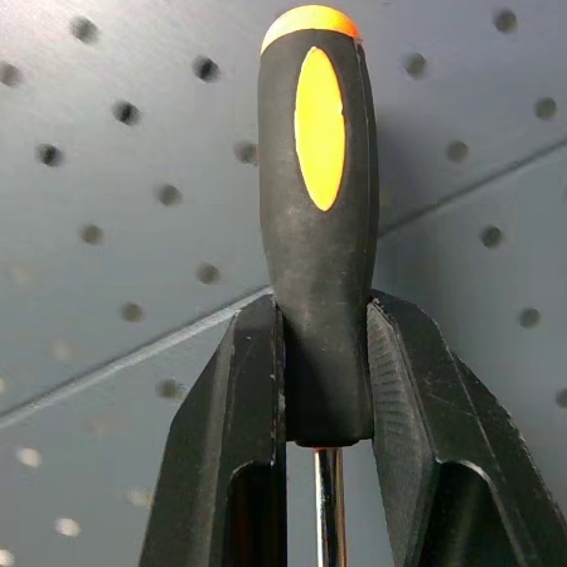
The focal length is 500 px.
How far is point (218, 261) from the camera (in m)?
0.158
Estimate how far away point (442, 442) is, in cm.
6.1
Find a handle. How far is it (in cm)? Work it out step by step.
Location: (319, 194)
Edge pixels: (314, 5), (324, 446)
Span in the image = sqrt((324 - 314)**2 + (446 - 5)**2) = 441 px
Real span ~ 8.1 cm
Depth = focal length * real span / span in the image = 500 * 8.1 / 441 = 9.2 cm
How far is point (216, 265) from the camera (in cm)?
15.8
